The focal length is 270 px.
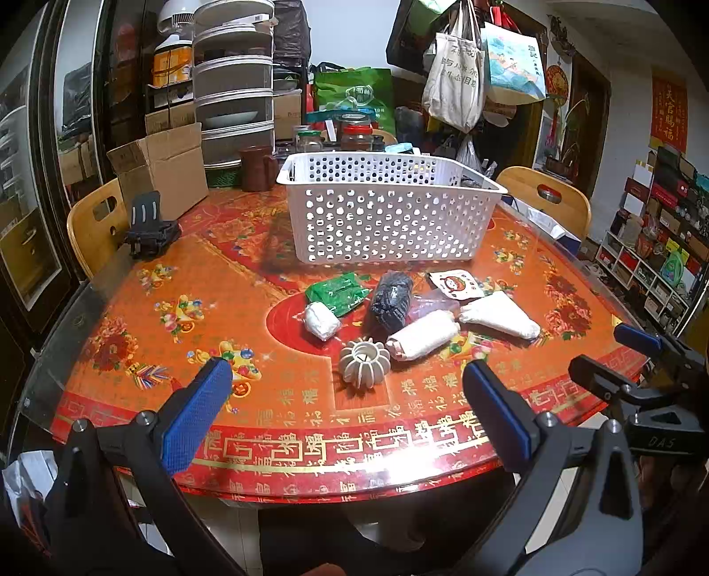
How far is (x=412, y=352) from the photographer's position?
0.758 feet

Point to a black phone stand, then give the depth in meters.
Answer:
[148,230], 0.371 meters

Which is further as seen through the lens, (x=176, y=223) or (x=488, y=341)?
(x=176, y=223)

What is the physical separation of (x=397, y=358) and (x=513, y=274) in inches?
10.67

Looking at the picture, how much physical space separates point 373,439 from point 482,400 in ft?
0.44

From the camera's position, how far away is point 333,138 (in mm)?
1104

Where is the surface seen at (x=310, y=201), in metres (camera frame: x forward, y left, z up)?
(0.301, 0.041, 0.090)

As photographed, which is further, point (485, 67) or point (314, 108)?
point (314, 108)

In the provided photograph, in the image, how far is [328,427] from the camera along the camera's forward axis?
19.6 cm

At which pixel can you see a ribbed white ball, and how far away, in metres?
(364,363), 0.207 metres

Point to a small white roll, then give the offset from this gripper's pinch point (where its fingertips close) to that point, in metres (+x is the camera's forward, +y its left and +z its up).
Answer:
[320,320], offset (0.129, 0.025, -0.004)

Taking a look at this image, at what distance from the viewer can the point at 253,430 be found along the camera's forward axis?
0.613ft

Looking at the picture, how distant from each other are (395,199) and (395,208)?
0.44 inches

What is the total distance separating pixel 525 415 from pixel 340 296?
0.823 feet

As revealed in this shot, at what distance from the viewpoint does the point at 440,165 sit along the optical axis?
1.550 ft

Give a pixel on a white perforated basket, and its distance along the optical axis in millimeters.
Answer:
[390, 213], 314 millimeters

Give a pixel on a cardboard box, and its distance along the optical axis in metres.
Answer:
(161, 170), 0.422 metres

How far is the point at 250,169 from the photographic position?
61.1 cm

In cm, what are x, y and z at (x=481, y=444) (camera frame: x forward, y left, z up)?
(17.6, -11.2, -13.7)

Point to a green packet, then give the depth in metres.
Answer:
[339, 292], 0.311 metres

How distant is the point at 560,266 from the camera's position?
40.3 cm

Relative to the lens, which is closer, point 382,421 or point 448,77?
point 382,421

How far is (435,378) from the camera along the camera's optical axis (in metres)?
0.23
